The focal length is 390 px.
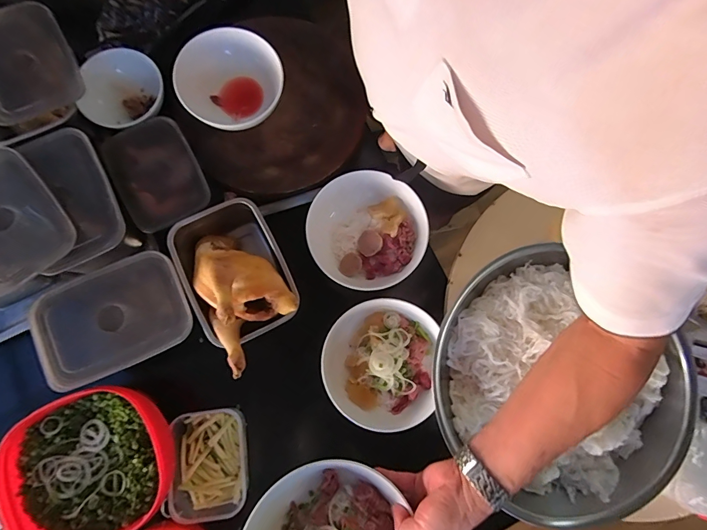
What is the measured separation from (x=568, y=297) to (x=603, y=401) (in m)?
0.224

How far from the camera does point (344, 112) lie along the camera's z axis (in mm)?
699

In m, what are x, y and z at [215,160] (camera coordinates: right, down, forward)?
(-0.234, -0.179, 0.663)

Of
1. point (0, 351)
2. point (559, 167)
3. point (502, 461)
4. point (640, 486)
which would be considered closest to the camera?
point (559, 167)

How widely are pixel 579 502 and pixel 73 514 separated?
69.9cm

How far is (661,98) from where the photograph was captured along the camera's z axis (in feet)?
0.541

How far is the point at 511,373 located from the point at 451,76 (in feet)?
1.386

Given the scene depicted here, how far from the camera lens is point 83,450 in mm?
569

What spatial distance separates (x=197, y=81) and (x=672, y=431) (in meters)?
0.890

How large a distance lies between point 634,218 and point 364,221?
469 mm

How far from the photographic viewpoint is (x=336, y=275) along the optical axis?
650mm

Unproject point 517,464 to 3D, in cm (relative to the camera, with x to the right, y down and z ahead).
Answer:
(16.4, 20.0, 38.0)

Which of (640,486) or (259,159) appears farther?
(259,159)

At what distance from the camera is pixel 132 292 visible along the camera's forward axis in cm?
59.7

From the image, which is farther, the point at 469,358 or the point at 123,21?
the point at 123,21

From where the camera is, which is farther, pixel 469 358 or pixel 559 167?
pixel 469 358

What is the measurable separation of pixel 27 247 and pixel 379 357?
0.536m

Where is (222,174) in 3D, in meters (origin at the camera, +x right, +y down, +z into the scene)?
(-0.223, -0.155, 0.666)

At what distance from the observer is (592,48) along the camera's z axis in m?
0.177

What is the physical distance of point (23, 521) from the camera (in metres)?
0.537

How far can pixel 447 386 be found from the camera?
0.568 meters

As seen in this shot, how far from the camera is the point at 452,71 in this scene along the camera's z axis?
0.840 feet

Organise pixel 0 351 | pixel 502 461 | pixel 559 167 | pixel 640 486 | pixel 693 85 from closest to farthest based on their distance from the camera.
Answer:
1. pixel 693 85
2. pixel 559 167
3. pixel 502 461
4. pixel 640 486
5. pixel 0 351
